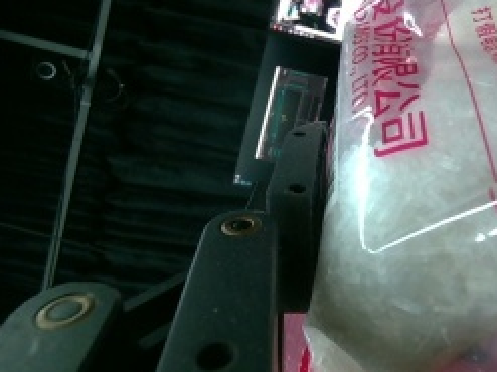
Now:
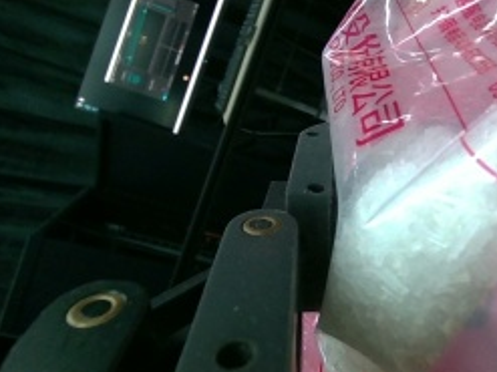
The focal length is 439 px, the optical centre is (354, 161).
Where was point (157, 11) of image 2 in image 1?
[293, 90]
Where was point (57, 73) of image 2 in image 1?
[217, 154]
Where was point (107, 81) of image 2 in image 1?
[257, 157]
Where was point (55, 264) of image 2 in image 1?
hidden
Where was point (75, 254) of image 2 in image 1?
hidden
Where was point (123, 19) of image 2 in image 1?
[266, 101]
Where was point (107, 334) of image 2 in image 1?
on the gripper
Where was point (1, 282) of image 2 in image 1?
hidden
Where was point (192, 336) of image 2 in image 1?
on the gripper
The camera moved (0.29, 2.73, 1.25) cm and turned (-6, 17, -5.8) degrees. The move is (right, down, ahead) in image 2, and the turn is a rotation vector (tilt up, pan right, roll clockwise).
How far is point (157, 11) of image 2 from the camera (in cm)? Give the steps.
Match in image 1: (293, 90)
Lens distortion: small
Without the rotation = (293, 90) rotated by (6, -17, 5.8) degrees = (158, 19)
Parallax in y = 19 - 11 = 8 px, too small to triangulate
Depth ≈ 143.0 cm
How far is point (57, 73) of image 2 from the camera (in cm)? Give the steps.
Match in image 1: (217, 154)
Lens distortion: small
Without the rotation = (217, 154) rotated by (6, -17, 5.8) degrees = (56, 79)
Parallax in y = 79 - 73 = 6 px, too small to triangulate
Depth ≈ 161.5 cm
